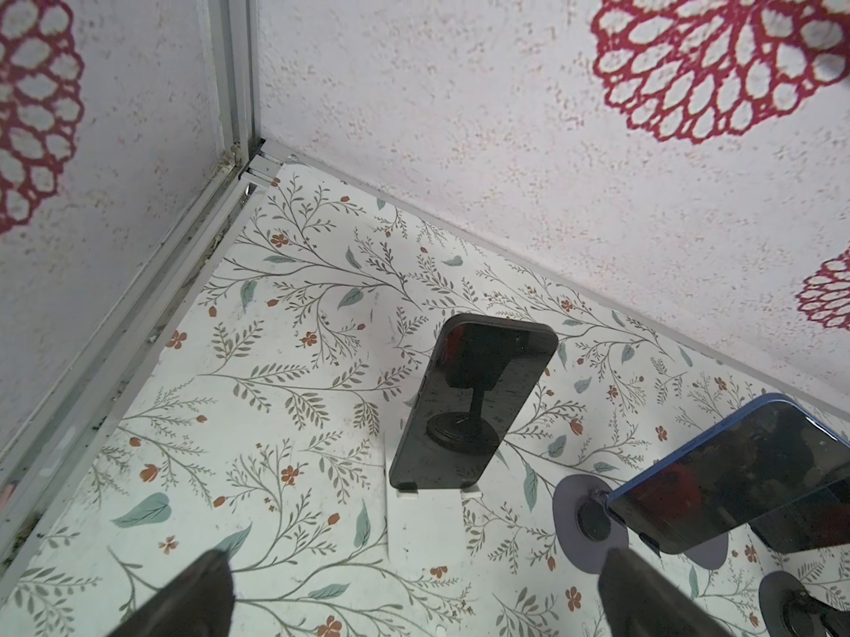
Question: Taking x to grow rightward, would the offset dx = x_centre - x_object for the phone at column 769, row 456 be negative or positive?
Answer: Negative

Question: If someone blew on the phone from the side facing the middle of the photo, which way would it drift in the image, left or right?
Answer: Right

